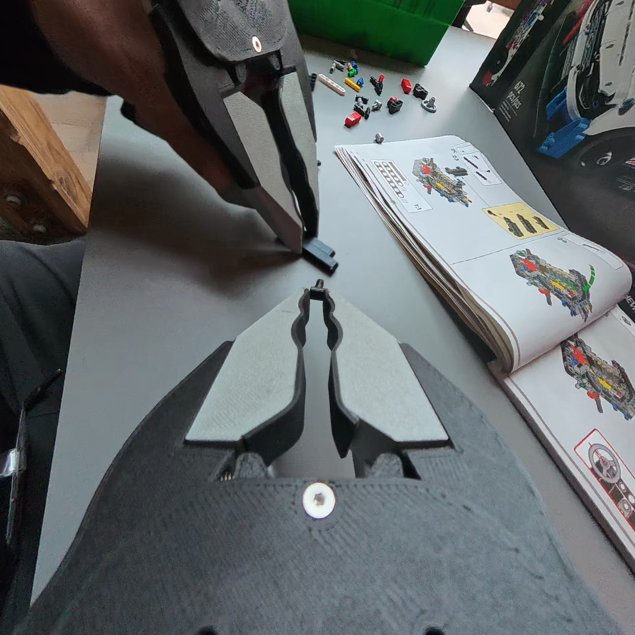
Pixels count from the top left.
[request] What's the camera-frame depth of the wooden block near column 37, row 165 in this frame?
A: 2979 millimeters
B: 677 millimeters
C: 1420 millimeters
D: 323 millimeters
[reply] B
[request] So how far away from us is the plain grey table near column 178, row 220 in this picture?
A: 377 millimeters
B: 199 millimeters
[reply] B
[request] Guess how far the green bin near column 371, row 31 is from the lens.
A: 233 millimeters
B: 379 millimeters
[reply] B
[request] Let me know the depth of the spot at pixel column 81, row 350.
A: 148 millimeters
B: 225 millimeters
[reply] A
